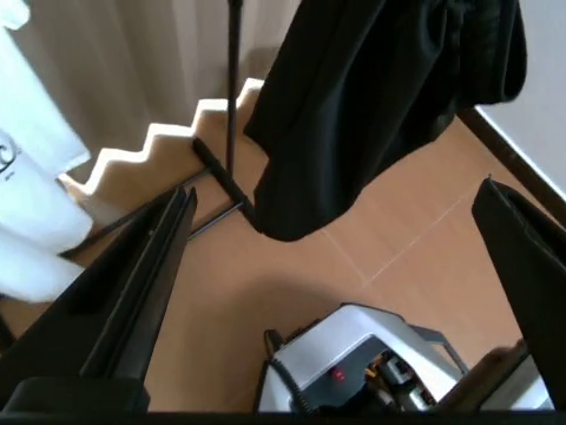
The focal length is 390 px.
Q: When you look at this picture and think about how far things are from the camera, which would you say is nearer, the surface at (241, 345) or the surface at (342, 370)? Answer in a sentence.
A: The surface at (342, 370) is closest.
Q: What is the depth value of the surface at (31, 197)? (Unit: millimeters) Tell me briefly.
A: Maybe 651 millimeters.
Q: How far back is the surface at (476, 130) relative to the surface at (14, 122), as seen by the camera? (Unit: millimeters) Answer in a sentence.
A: The gap is 857 millimeters.
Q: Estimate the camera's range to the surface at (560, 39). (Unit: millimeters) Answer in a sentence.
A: It's roughly 1145 millimeters from the lens.
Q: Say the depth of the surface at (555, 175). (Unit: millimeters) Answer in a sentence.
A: It's about 1386 millimeters away.
